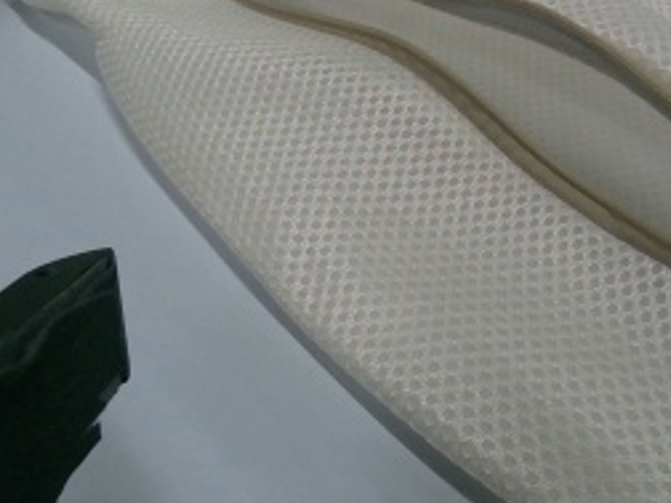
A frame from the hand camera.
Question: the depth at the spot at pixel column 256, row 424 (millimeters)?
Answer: 148 millimeters, roughly.

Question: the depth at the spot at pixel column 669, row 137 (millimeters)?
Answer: 151 millimeters, roughly.

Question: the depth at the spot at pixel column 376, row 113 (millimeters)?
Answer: 184 millimeters, roughly.

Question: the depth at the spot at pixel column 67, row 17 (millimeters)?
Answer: 249 millimeters, roughly.

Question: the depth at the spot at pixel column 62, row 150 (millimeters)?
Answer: 208 millimeters, roughly.

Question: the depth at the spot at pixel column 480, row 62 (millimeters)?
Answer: 182 millimeters, roughly.

